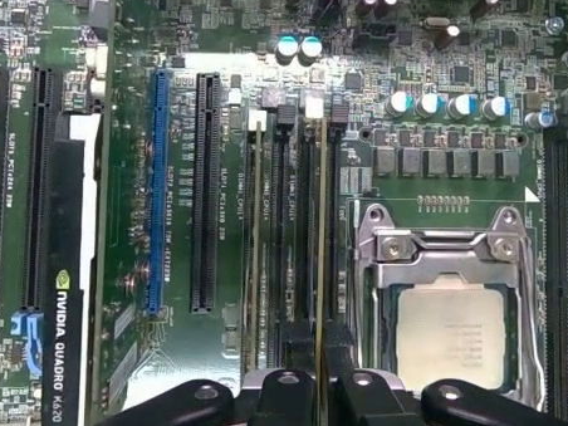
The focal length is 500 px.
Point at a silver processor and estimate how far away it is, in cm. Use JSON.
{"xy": [455, 333], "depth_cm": 19.2}
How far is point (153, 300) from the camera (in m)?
0.182
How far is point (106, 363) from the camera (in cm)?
12.6
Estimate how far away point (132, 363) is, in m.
0.157
